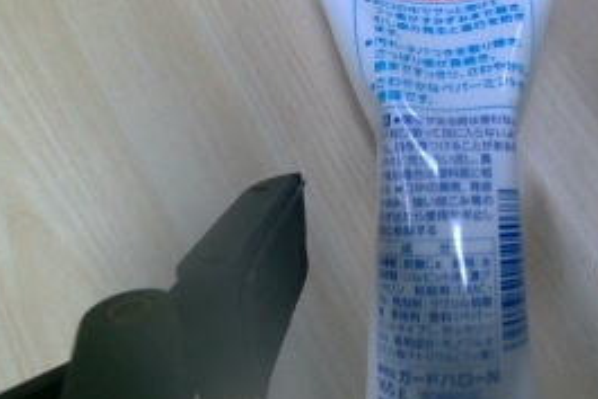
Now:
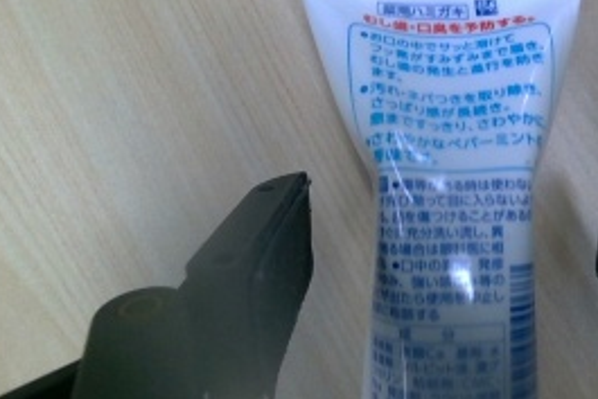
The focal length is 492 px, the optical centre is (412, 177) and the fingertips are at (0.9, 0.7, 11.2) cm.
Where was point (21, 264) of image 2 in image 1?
[56, 222]
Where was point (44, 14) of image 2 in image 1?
out of view
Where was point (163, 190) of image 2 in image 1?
[186, 151]
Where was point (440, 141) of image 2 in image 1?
[435, 85]
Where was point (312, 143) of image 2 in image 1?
[319, 104]
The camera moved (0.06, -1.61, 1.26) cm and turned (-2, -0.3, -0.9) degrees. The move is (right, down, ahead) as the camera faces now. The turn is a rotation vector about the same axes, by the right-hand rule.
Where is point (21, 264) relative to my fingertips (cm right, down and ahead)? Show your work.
Match in image 1: (56, 222)
Lens distortion: small
Without the rotation = (56, 222) rotated by (2, 0.3, 0.9) degrees = (60, 199)
Shift in y = 199 - 264 = -65 px
Pixels from centre = 199 - 177 = 22 px
Depth = (focal length · move down - pixels from centre · move ahead) / shift = (492 · (-1.61) - 22 · 1.26) / (-65) = (-792.12 - 27.72) / (-65) = -819.84 / (-65) = 12.6 cm
Right of the camera = (x - centre x) · depth / focal length = (21 - 412) · 12.6 / 492 = -10.0 cm
Down from the camera = (y - centre y) · depth / focal length = (264 - 177) · 12.6 / 492 = 2.2 cm
Offset = (right, down, depth) - fingertips = (-10.0, 2.2, 12.6) - (0.9, 0.7, 11.2) = (-10.9, 1.5, 1.4) cm
Would the fingertips close on that exact spot? no
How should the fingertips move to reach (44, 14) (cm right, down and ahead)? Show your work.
Match in image 1: out of view, so can't triangulate
Depth by eye ≈ 12.1 cm
Right of the camera ≈ -9.2 cm
Down from the camera ≈ -4.1 cm
Offset = (right, down, depth) - fingertips = (-9.2, -4.1, 12.1) - (0.9, 0.7, 11.2) = (-10.1, -4.8, 0.9) cm
Would the fingertips close on that exact spot? no
